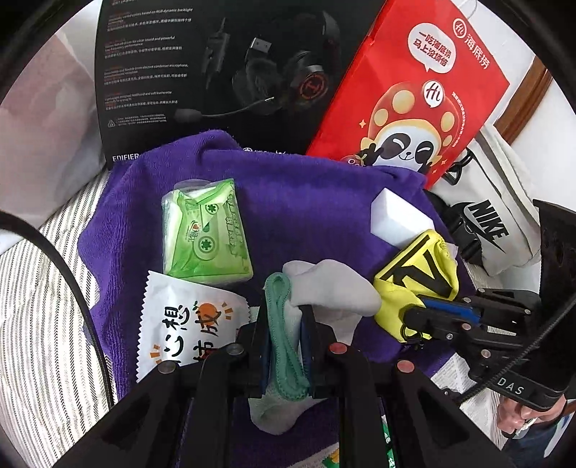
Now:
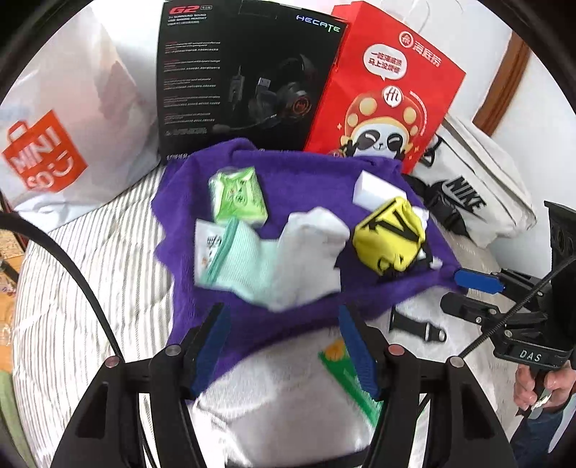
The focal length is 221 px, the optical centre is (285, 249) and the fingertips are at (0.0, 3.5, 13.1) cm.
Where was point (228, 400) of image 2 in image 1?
out of view
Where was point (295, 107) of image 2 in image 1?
[304, 88]
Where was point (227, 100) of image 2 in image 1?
[199, 72]
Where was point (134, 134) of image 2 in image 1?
[64, 127]
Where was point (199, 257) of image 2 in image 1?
[147, 344]
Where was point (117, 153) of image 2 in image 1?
[37, 156]
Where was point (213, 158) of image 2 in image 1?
[172, 163]
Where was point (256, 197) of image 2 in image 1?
[234, 238]
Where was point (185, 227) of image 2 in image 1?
[119, 290]
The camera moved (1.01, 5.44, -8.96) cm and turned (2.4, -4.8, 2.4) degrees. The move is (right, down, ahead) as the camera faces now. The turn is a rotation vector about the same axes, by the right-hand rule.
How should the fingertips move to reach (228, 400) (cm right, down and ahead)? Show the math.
Match in image 1: out of view, so can't triangulate
Estimated depth ≈ 14.2 cm
Right of the camera ≈ -4.5 cm
Down from the camera ≈ 11.9 cm
Offset = (right, down, depth) − fingertips = (-4.5, 11.9, 14.2) − (0.0, 3.5, 13.1) = (-4.5, 8.4, 1.1) cm
Between the fingers? no
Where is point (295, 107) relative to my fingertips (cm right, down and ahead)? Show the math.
Match in image 1: (304, 88)
Lens distortion: large, but it mostly cancels out here
Corrected for the turn = (304, 88) rotated by (-2.4, 4.8, -2.4) degrees = (316, 99)
Parallax in x = 316 − 295 = 21 px
Pixels from centre = 316 − 285 = 31 px
Depth = (focal length × move right − pixels from centre × move ahead) / parallax = (221 × 1.01 − 31 × (-8.96)) / 21 = (223.21 − (-277.76)) / 21 = 500.97 / 21 = 23.9 cm
Right of the camera ≈ 1.3 cm
Down from the camera ≈ -18.2 cm
Offset = (right, down, depth) − fingertips = (1.3, -18.2, 23.9) − (0.0, 3.5, 13.1) = (1.3, -21.7, 10.8) cm
Between the fingers? no
